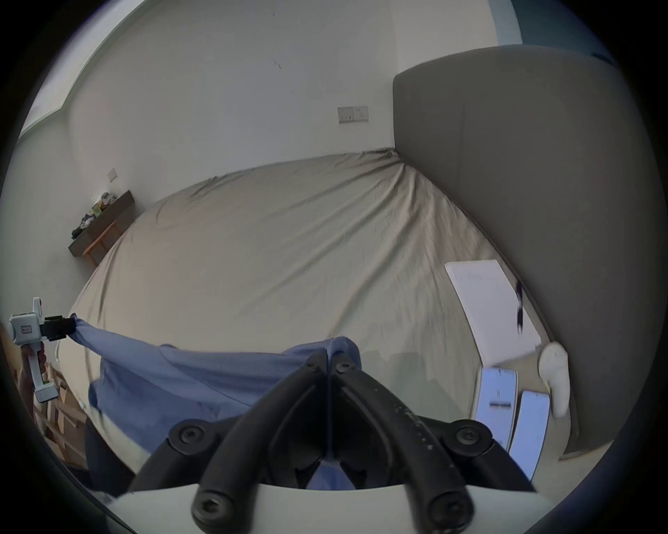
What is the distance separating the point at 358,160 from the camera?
970 mm

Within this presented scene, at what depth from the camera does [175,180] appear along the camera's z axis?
1.12 meters

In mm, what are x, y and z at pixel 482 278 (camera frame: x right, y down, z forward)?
(302, 22, 330)

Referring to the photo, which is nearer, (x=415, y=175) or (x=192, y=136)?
(x=415, y=175)

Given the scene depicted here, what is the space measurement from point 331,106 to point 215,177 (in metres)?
0.92

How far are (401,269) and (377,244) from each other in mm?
94

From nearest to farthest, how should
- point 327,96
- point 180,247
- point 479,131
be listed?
point 479,131, point 180,247, point 327,96

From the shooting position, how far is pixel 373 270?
1.282ft

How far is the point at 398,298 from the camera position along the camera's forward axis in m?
0.33

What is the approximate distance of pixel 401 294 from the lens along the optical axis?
1.114 ft

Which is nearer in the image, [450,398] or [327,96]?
[450,398]

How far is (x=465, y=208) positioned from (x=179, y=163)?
68.83 inches

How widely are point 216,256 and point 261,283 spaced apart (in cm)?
21.0

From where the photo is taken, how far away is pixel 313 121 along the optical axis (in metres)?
0.97

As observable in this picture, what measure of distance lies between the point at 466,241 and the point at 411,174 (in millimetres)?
486

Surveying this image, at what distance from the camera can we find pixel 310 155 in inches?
44.60

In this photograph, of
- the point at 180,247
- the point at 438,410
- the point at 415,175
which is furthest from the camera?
the point at 415,175

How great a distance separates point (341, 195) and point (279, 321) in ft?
1.58

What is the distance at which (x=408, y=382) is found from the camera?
232 mm

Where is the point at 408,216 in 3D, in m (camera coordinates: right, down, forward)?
(0.208, -0.142, 0.515)

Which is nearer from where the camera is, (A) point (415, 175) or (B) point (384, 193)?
(B) point (384, 193)

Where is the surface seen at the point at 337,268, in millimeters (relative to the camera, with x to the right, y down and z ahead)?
(6, 2, 408)

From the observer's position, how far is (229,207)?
72.5 cm
